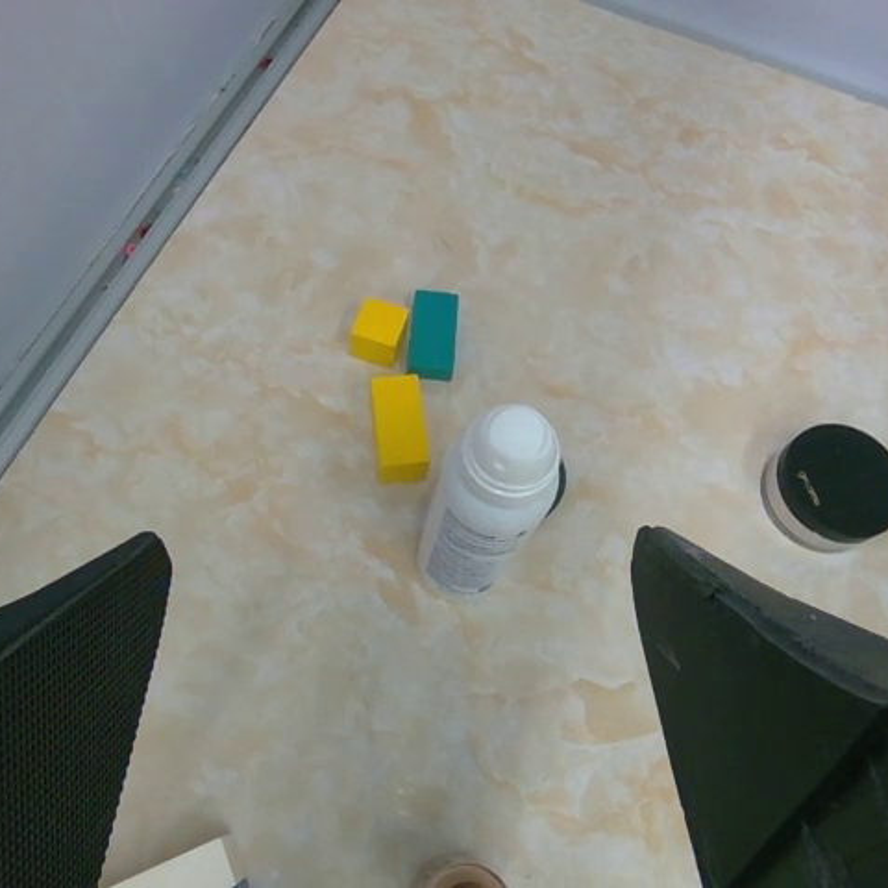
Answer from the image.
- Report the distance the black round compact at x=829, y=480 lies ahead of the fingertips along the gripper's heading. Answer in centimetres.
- 16.4 cm
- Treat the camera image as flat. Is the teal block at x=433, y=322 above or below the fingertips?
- Above
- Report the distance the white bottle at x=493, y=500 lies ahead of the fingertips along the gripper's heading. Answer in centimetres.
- 8.1 cm
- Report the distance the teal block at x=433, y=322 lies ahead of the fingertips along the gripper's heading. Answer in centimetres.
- 25.5 cm
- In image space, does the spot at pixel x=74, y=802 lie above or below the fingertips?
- Below
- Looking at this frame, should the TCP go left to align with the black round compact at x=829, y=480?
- No
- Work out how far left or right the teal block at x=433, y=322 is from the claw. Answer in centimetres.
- Right 1.8 cm
